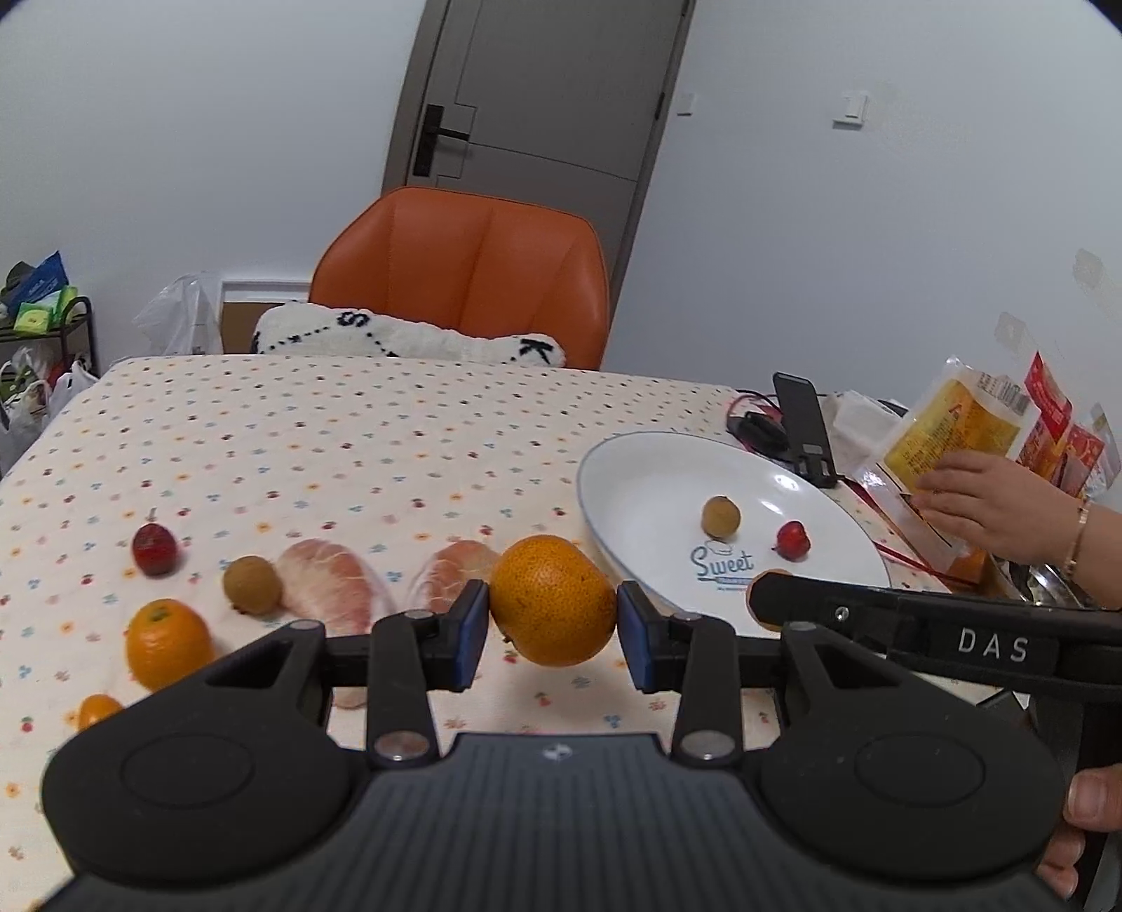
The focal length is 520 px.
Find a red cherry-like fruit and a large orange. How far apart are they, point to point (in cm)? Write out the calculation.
Red cherry-like fruit: at (153, 546), depth ≈ 19.3 cm
Large orange: at (551, 600), depth ≈ 14.4 cm
Gap in the image plane ≈ 19.2 cm
Depth gap = 19.3 − 14.4 = 4.9 cm
Total distance = √(gap in the image plane² + depth gap²) = √(19.2² + 4.9²) = 19.8 cm
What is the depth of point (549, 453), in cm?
39.0
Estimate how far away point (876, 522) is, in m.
0.41
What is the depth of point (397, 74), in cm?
118.2
